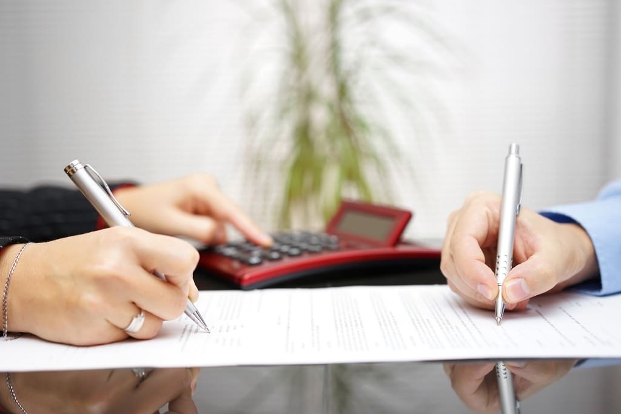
i need the depth for the black keypad
[cm]
=> Approx. 69.2 cm
Estimate how far the black keypad @ (279,248) lies from the pen clip @ (107,188) in the physical scene. [cm]
=> Approx. 18.7 cm
What margin of depth does the red calculator @ (319,250) have over the pen clip @ (107,188) (cm)?
=> Approx. 14.0 cm
